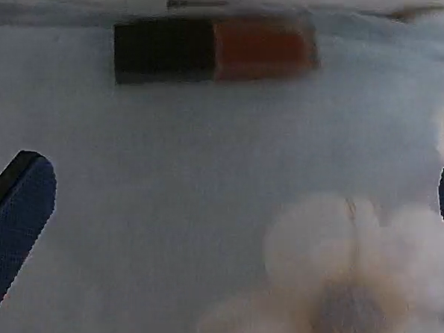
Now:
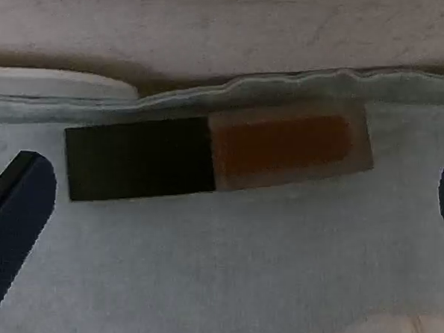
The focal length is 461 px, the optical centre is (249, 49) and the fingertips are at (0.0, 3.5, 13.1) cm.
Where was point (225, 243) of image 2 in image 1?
[215, 121]
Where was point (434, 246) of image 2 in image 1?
[364, 142]
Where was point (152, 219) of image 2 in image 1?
[164, 97]
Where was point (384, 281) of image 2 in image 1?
[326, 165]
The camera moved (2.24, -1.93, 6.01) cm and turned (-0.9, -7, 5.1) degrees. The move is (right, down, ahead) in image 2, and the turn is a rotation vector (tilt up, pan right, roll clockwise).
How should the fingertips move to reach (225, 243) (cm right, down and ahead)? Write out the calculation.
Match in image 1: (215, 121)
Lens distortion: too large to triangulate
Depth by eye ≈ 11.1 cm
Right of the camera ≈ -0.6 cm
Down from the camera ≈ 5.0 cm
From the fingertips = (right, down, depth) - fingertips = (-0.6, 5.0, 11.1) - (0.0, 3.5, 13.1) = (-0.6, 1.5, -2.0) cm
If I closed now, would that point be between the fingertips? yes
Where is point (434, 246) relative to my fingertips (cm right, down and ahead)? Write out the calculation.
Match in image 1: (364, 142)
Lens distortion: too large to triangulate
Depth by eye ≈ 11.6 cm
Right of the camera ≈ 5.3 cm
Down from the camera ≈ 5.7 cm
From the fingertips = (right, down, depth) - fingertips = (5.3, 5.7, 11.6) - (0.0, 3.5, 13.1) = (5.3, 2.2, -1.5) cm
If I closed now, would that point be between the fingertips? no
